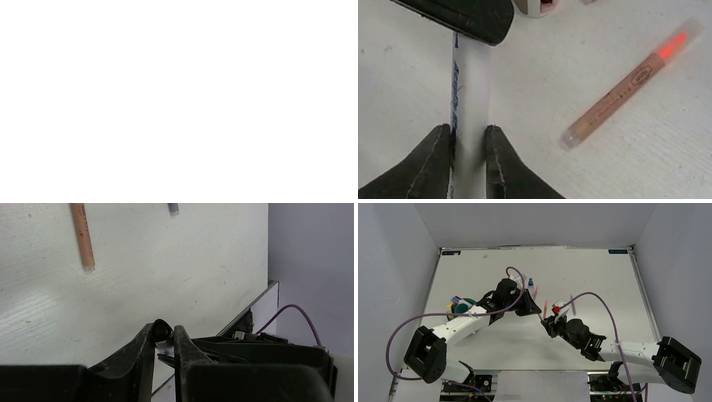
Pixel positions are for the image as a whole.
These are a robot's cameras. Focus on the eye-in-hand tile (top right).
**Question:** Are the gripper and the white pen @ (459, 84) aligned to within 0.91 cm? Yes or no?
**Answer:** No.

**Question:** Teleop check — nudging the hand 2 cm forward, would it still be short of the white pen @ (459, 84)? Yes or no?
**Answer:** No.

